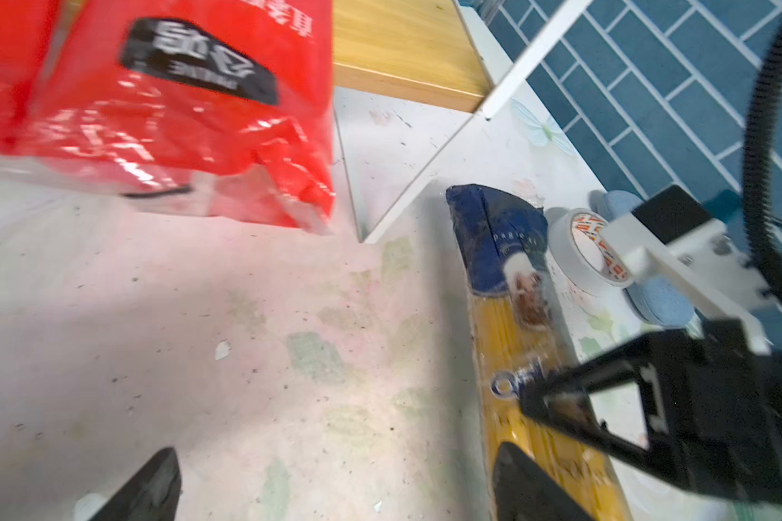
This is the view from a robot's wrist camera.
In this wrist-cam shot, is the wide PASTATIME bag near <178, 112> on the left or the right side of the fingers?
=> Left
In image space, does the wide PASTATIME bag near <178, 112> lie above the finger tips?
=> Yep
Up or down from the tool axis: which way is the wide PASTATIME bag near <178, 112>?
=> Up
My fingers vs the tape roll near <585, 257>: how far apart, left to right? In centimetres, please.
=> Right 27.5 centimetres
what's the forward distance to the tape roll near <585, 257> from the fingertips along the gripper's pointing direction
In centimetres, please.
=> 29.8 centimetres
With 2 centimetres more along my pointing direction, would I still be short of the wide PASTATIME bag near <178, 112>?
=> Yep
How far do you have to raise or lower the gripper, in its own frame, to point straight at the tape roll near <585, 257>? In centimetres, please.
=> Down 12.0 centimetres
